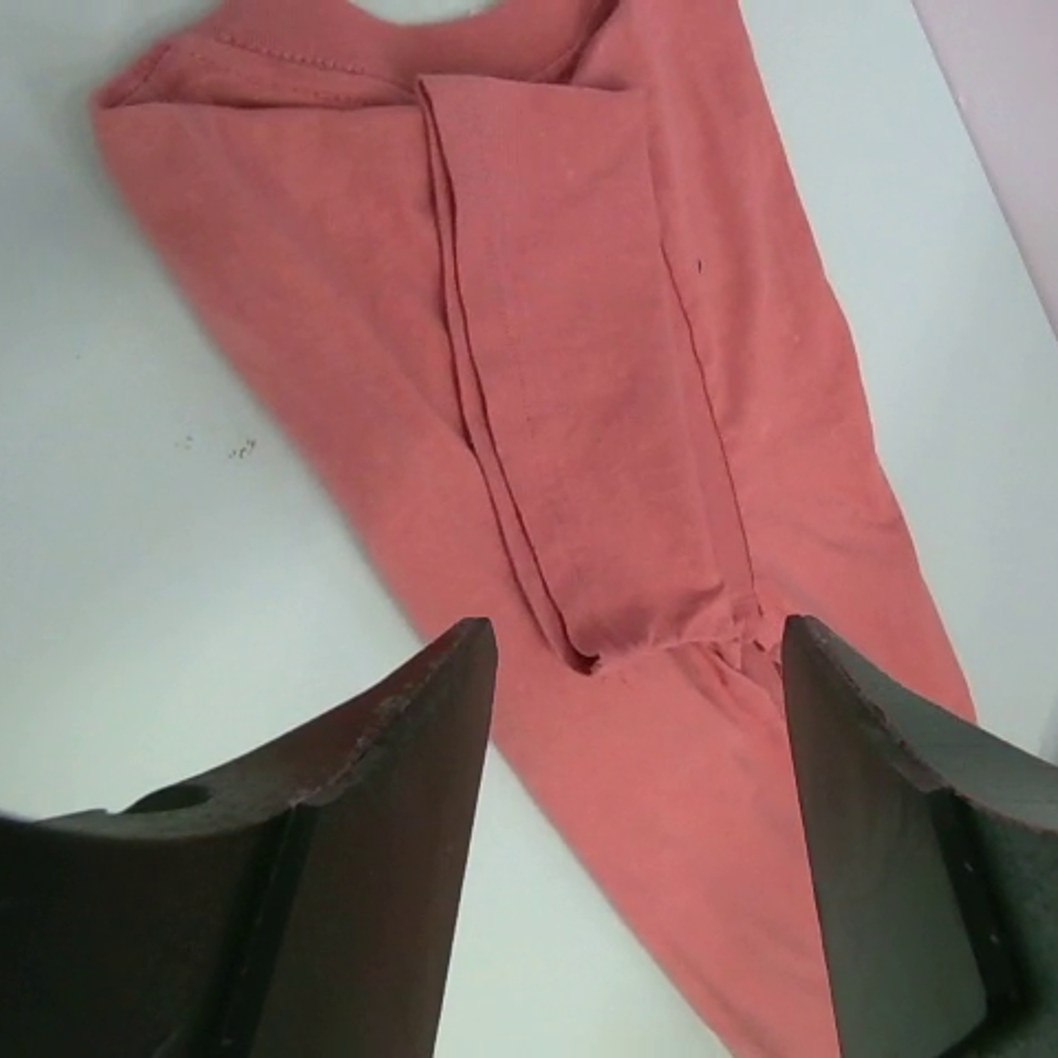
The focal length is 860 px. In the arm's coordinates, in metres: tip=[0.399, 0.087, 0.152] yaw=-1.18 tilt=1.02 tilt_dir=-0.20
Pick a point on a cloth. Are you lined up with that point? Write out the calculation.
Cloth: pixel (497, 252)
Going straight down, the gripper lands at: (317, 566)
Offset right in the picture ≈ 0.054 m
Offset up in the picture ≈ 0.096 m
Picture right, in the arm's axes = (cos(yaw), sin(yaw)) = (cos(-1.18), sin(-1.18)) = (0.381, -0.925)
Picture up, in the arm's axes = (-sin(yaw), cos(yaw)) = (0.925, 0.381)
Move = offset right × picture right + offset up × picture up = 0.054 × (0.381, -0.925) + 0.096 × (0.925, 0.381) = (0.109, -0.013) m
New position = tip + move = (0.399, 0.087) + (0.109, -0.013) = (0.508, 0.074) m
Length of the move = √(0.109² + (-0.013)²) = 0.110 m
Lined up (within 0.02 m)? 0.110 ≥ 0.02, so no
